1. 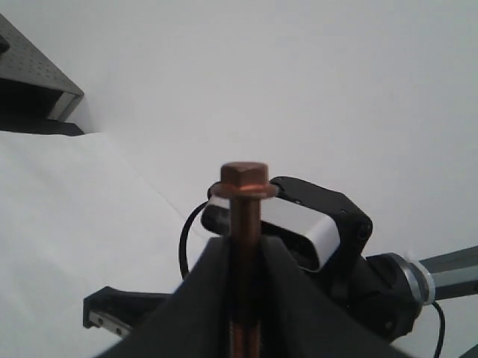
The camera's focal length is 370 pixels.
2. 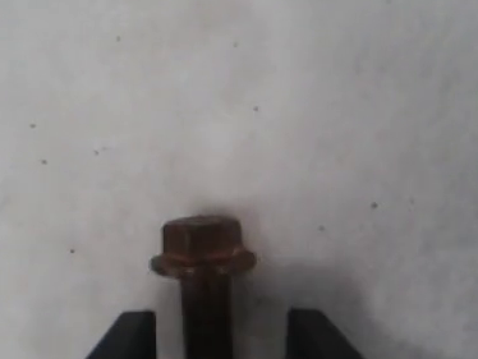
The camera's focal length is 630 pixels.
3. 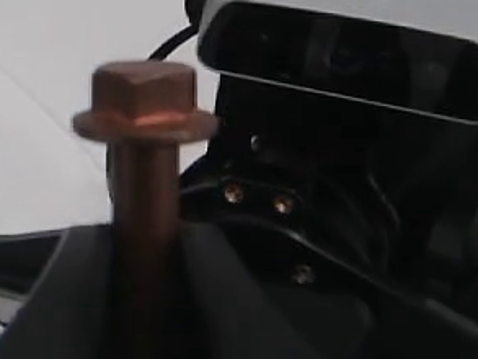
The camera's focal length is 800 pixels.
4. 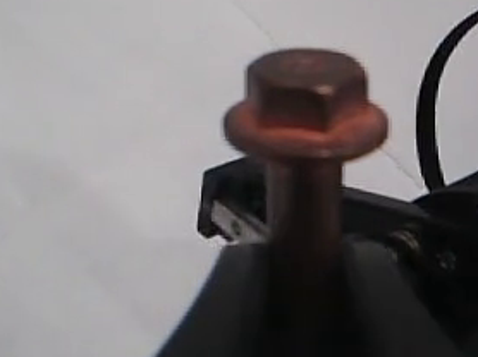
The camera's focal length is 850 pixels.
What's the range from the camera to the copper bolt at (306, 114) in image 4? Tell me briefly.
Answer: 0.096 metres or so.
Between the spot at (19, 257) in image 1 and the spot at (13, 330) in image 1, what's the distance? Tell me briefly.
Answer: About 0.094 metres.
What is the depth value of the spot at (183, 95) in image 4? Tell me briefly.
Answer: I'd say 0.605 metres.
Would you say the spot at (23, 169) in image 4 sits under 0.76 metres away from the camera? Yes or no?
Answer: Yes
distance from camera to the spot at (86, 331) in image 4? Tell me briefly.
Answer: Estimated at 0.419 metres.
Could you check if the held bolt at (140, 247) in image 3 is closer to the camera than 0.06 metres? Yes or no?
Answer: No
